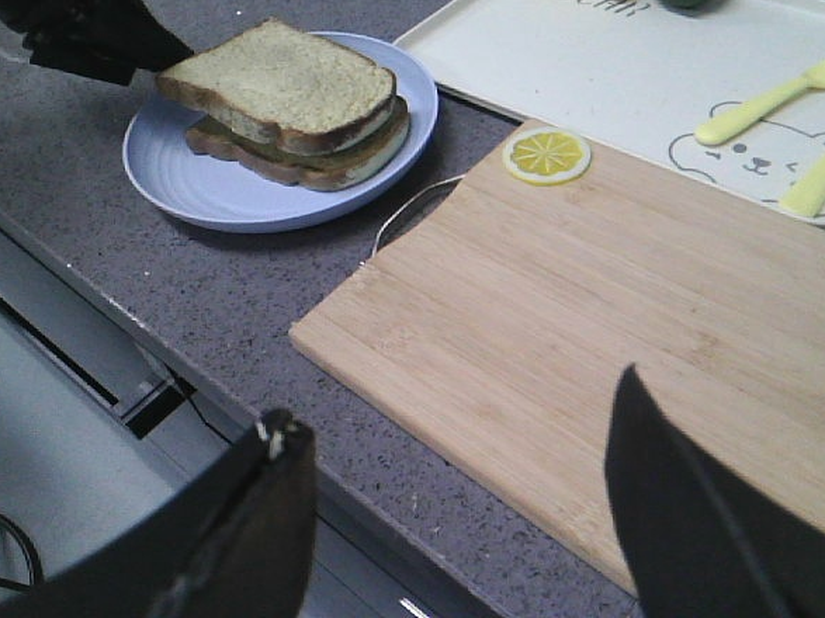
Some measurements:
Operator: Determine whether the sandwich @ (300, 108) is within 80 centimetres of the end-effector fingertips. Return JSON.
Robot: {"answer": true}
